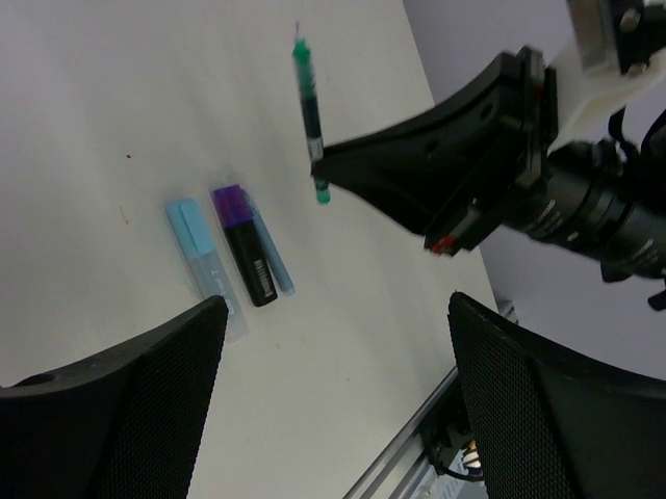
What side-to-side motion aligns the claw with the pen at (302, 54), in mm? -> It's 16 mm left.
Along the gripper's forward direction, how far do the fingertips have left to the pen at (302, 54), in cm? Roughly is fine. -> Roughly 12 cm ahead of the tips.
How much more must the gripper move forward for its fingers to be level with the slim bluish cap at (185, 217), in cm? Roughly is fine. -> Still 13 cm.
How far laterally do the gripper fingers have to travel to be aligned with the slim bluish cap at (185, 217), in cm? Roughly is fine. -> Close to 11 cm left.
